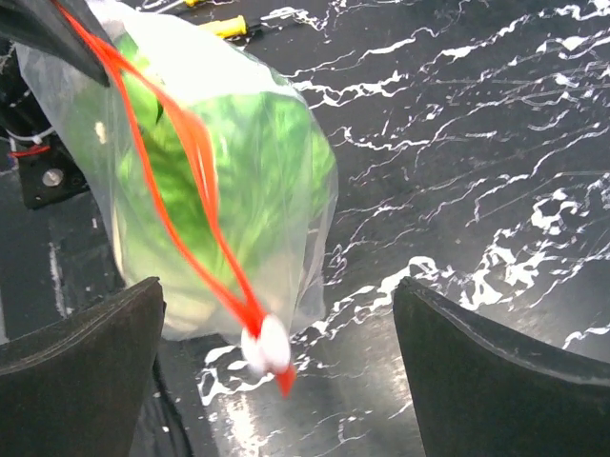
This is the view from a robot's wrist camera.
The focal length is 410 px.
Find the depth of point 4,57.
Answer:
approximately 32 centimetres
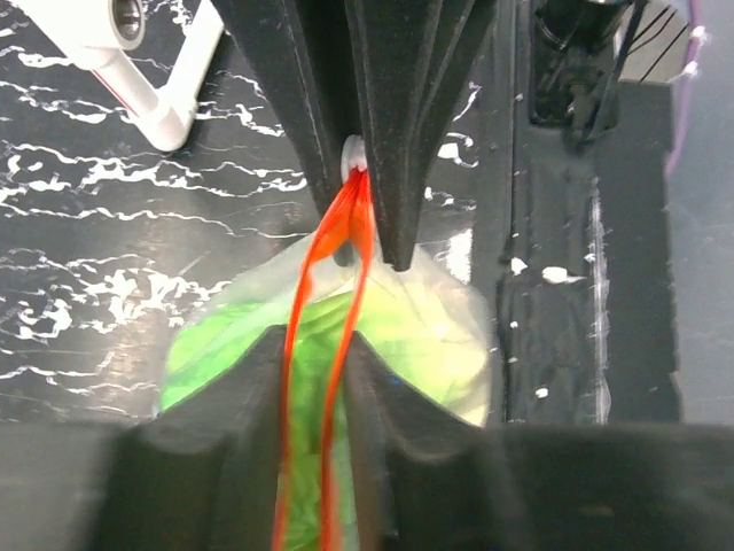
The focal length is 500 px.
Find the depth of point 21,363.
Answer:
approximately 36 centimetres
